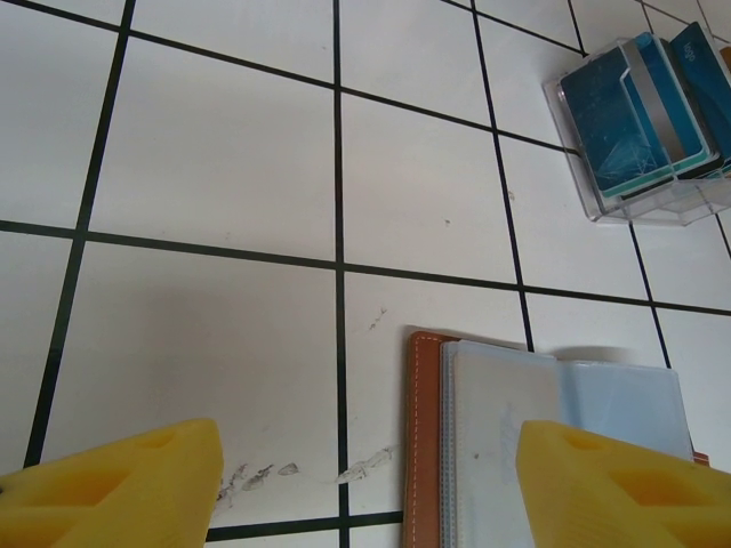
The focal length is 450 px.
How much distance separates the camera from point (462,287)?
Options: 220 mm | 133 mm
220 mm
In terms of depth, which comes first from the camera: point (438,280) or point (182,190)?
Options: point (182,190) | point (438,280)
point (182,190)
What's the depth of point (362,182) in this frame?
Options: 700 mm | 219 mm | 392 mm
219 mm
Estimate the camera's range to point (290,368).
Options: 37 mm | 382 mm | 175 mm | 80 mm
175 mm
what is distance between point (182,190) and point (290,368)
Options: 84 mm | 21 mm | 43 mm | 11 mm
84 mm
